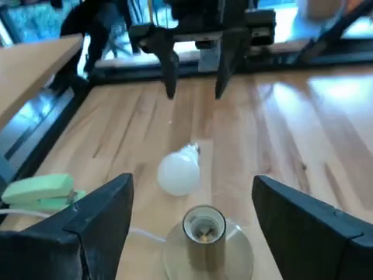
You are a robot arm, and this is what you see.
On which side, left or right, of the fingers is the socket at x=203, y=229?
Answer:
Right.
How far ahead of your fingertips is the socket at x=203, y=229, counting only the way the gripper faces, in cm?
Answer:
9.5 cm.
